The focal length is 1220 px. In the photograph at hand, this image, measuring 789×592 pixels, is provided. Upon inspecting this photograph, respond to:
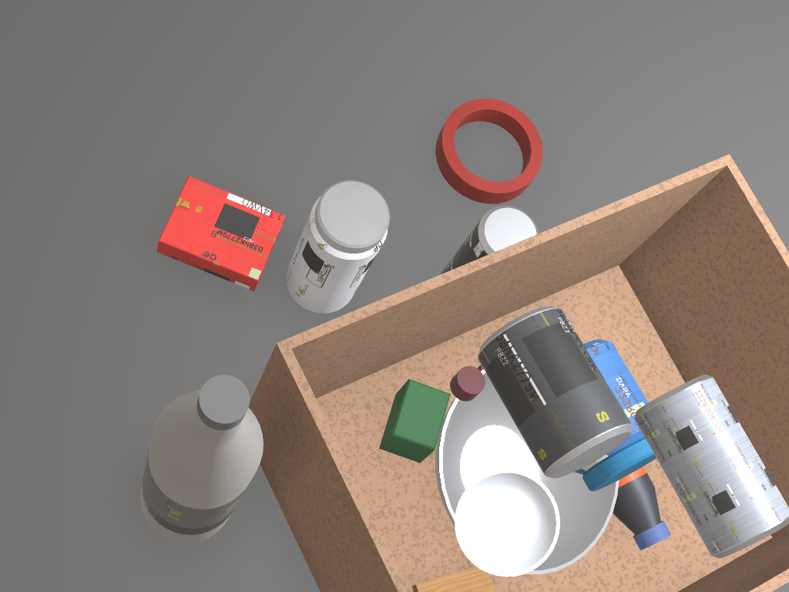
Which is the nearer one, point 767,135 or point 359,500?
point 359,500

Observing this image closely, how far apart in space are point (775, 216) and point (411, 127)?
14.95 inches

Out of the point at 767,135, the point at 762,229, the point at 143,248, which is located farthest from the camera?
the point at 767,135

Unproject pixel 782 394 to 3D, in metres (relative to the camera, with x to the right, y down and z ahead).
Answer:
(0.321, 0.081, 1.010)

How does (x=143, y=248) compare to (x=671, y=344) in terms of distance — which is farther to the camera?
(x=671, y=344)

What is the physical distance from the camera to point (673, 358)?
113.8 centimetres

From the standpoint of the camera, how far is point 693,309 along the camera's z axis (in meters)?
1.080

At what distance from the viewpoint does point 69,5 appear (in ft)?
3.699

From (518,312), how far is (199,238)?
11.71 inches

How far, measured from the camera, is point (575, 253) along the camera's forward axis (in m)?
1.004

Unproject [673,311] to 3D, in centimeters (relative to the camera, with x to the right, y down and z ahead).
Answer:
(25.3, 1.4, 110.8)

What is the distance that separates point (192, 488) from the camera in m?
0.807

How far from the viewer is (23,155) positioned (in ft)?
3.500

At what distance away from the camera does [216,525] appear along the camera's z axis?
3.083 ft

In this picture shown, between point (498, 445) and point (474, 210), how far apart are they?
0.233 metres

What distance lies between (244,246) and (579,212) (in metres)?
0.332

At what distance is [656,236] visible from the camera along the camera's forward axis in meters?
1.088
